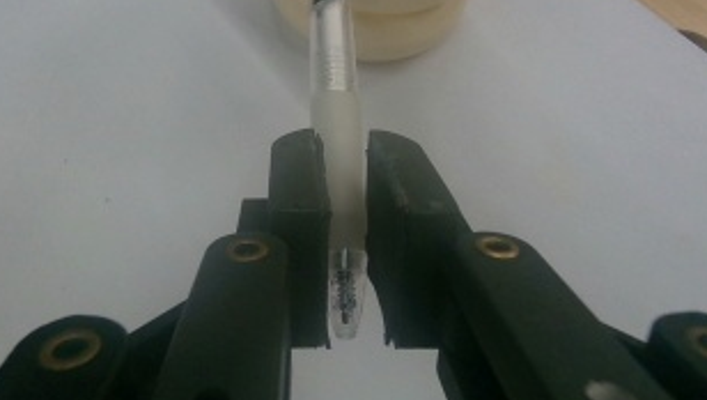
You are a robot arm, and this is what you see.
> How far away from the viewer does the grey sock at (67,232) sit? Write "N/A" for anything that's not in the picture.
N/A
> Give the pixel coordinates of a pen. Write "N/A" for anything that's not in the picture.
(331,49)
